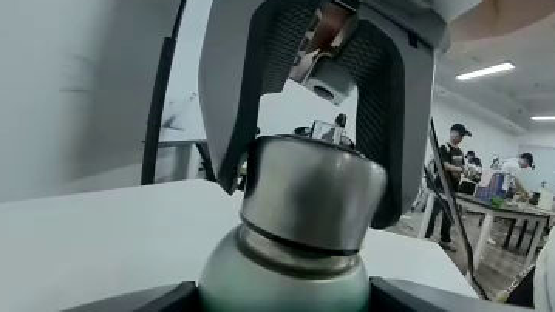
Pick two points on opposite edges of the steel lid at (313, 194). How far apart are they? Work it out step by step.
True size: about 3.7 cm
Opposite edges: (302, 246), (325, 142)
Apparent size = sqrt((325 - 302)^2 + (246 - 142)^2) = 107 px
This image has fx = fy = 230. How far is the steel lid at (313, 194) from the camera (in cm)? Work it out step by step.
Distance from the camera = focal length * true size / apparent size = 230 * 3.7 / 107 = 8.0 cm
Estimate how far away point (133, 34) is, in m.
0.829
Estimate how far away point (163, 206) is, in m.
0.374
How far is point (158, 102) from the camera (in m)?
0.632
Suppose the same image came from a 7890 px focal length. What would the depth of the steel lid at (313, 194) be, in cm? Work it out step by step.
Distance from the camera = focal length * true size / apparent size = 7890 * 3.7 / 107 = 272.8 cm
